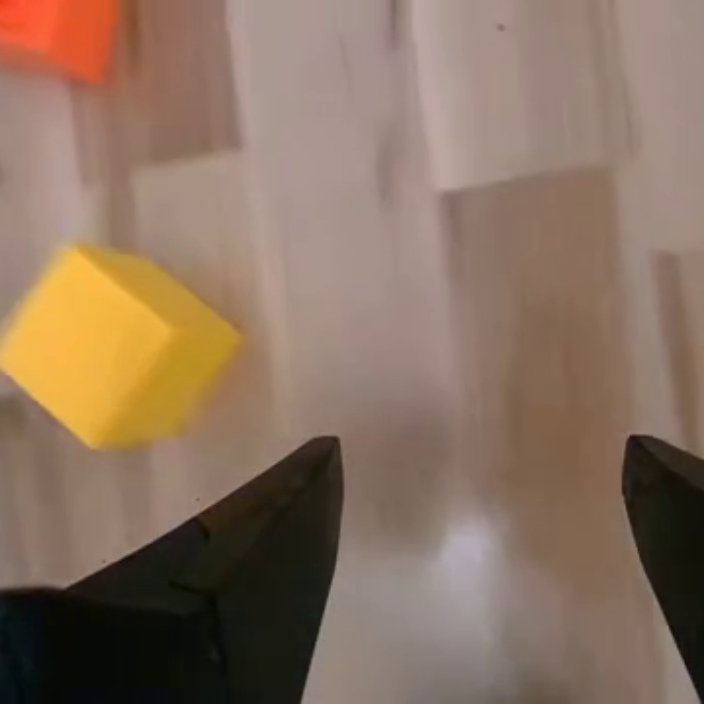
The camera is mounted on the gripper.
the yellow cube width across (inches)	1.6
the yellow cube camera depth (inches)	4.8
